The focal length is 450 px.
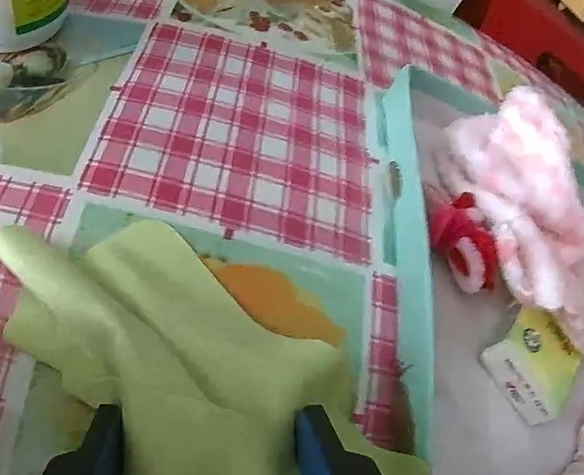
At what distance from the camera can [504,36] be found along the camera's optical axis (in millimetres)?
444

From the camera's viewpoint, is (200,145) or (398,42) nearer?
(200,145)

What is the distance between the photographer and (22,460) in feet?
0.35

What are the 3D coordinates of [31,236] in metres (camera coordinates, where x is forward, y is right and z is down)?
(0.129, -0.084, -0.002)

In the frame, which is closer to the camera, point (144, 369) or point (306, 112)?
point (144, 369)

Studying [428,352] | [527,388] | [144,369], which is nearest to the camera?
[144,369]

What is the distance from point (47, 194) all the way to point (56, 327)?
5.9 centimetres

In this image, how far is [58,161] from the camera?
159mm

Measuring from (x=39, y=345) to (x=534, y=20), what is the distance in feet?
1.86

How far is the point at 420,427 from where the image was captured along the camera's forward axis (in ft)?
0.44

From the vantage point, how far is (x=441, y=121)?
0.816 feet

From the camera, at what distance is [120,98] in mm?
186

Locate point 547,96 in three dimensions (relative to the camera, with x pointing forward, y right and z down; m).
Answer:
(0.367, 0.249, -0.141)

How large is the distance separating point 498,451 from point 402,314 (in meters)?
0.08

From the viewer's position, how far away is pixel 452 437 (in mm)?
160

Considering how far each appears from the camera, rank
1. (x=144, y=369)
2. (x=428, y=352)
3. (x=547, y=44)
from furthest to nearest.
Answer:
(x=547, y=44) → (x=428, y=352) → (x=144, y=369)

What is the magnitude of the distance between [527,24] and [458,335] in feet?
1.45

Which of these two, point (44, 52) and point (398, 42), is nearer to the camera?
point (44, 52)

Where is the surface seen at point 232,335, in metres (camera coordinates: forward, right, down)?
(0.129, -0.017, 0.029)

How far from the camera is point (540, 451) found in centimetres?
17.5

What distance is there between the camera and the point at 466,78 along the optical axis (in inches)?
12.16

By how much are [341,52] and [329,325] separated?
17.5cm

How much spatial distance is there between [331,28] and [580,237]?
193 mm
